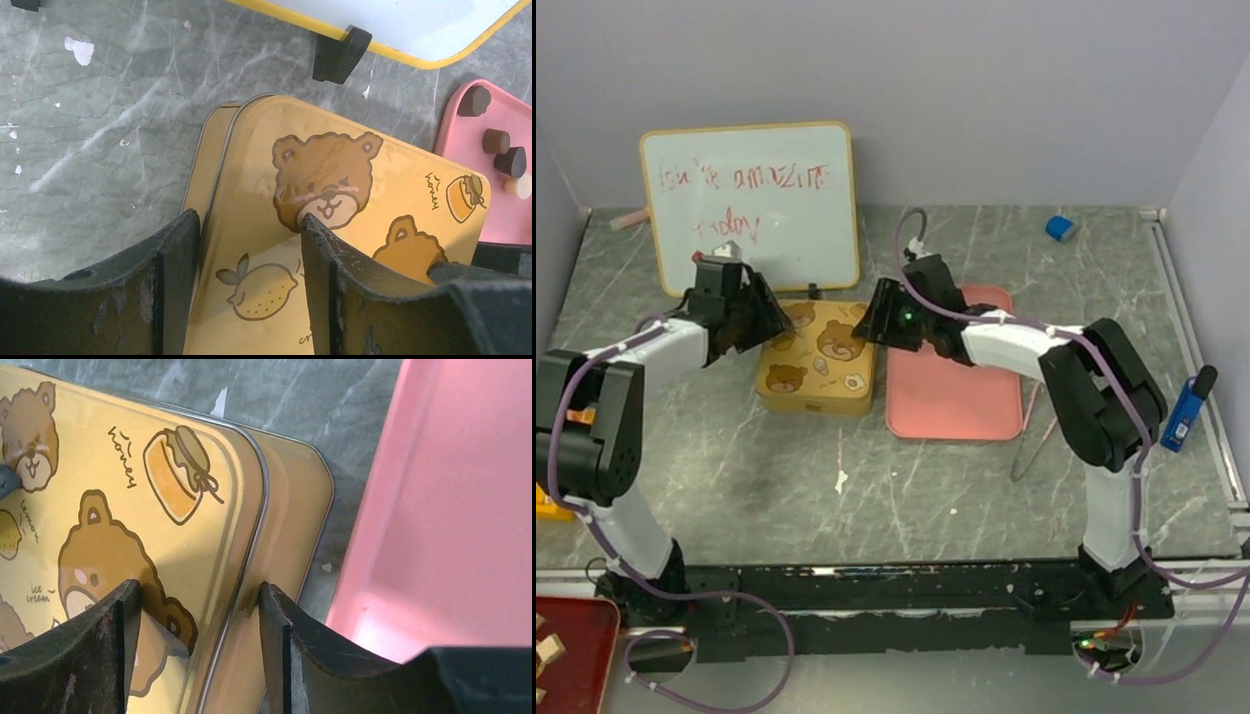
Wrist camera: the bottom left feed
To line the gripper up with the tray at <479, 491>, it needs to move 0.098 meters right.
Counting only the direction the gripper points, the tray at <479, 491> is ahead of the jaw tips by 0.021 meters.
